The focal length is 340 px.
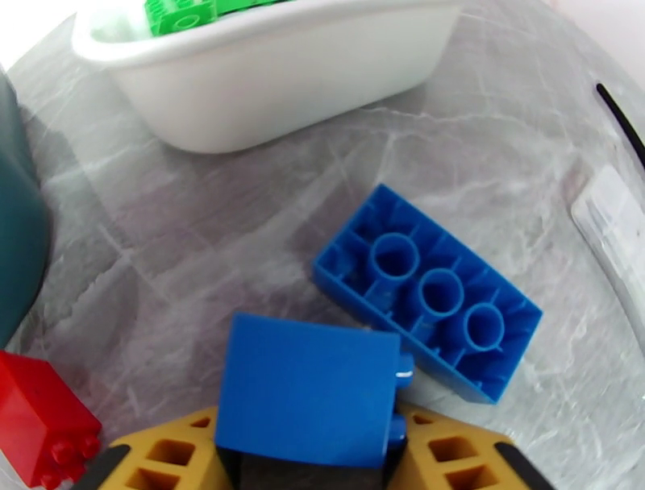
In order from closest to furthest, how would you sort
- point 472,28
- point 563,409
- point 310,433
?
point 310,433 → point 563,409 → point 472,28

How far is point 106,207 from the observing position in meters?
0.121

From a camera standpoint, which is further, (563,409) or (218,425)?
(563,409)

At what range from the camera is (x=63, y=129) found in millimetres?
141

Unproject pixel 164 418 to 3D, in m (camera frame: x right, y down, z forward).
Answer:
(-0.049, 0.055, 0.094)

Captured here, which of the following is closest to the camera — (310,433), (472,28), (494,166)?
(310,433)

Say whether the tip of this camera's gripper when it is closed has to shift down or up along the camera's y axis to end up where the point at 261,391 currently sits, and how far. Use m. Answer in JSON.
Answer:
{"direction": "up", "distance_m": 0.019}

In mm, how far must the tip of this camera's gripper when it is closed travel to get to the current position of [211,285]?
55

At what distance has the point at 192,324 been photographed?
105 mm

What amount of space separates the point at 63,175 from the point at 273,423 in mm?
152

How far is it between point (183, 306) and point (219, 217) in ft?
0.112

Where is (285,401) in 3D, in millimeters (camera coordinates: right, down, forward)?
(-6, 31, 66)

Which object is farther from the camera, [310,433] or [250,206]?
[250,206]

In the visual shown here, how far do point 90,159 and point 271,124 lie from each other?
0.308ft

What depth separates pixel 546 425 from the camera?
0.088 meters

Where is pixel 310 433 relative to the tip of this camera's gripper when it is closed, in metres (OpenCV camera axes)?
(-0.003, -0.010, -0.026)

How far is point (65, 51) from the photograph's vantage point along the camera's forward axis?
0.579 ft

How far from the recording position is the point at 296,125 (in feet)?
0.392

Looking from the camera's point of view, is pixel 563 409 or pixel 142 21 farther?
pixel 142 21

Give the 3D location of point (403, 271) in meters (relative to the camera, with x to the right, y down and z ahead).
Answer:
(0.025, 0.005, 0.093)

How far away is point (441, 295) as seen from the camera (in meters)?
0.090

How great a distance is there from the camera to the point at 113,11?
121 millimetres

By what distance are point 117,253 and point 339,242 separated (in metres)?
0.085

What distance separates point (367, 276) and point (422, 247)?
0.019m

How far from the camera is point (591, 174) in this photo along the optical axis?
4.98 inches

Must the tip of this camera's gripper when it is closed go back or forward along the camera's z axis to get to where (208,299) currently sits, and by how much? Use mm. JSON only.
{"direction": "forward", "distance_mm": 18}

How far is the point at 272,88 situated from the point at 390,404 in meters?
0.090
